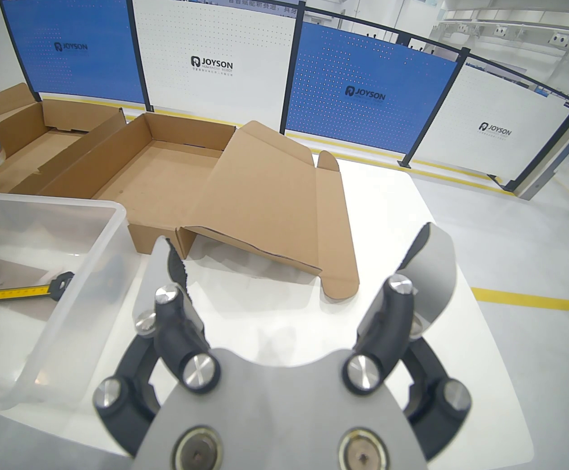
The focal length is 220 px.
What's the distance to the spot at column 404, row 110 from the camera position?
roughly 207 centimetres

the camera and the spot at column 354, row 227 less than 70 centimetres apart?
yes

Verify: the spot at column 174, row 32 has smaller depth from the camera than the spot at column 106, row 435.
no

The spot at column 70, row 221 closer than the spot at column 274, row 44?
yes

